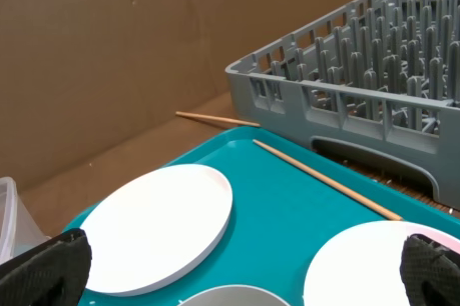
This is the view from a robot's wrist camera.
[request] Distance of the white plate at (153, 227) from the gripper fingertips in cm? A rough figure will do. Just the number.
[reply] 30
[request] For alignment with the grey rack at (414, 54), what lateral step should the arm take in cm? A rough figure will do.
[reply] right: 22
[request] How far past the fingertips, in the pointing direction, is the grey rack at (414, 54) in cm? A rough figure will do. Just the number.
[reply] 37
